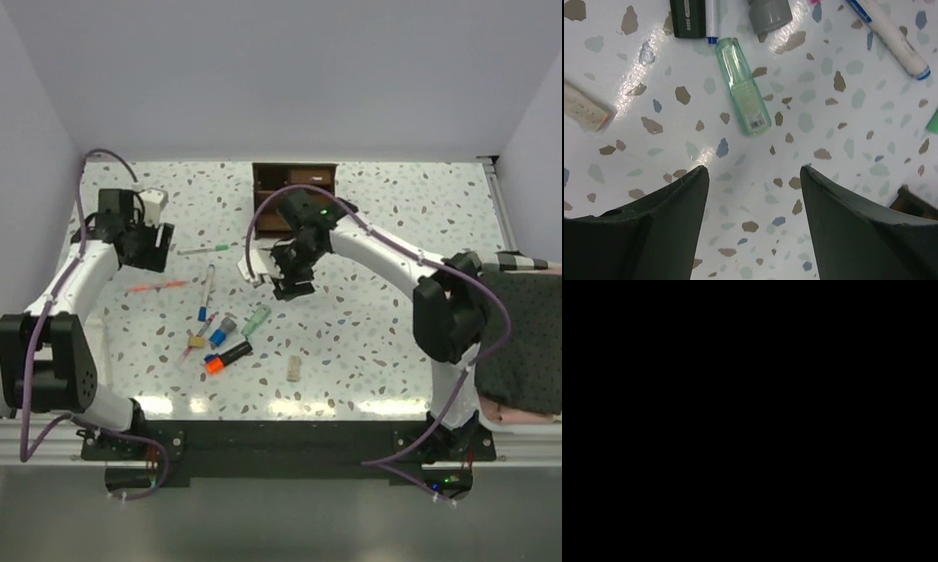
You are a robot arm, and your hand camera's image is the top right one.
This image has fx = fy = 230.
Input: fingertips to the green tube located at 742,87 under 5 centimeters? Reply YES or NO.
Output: NO.
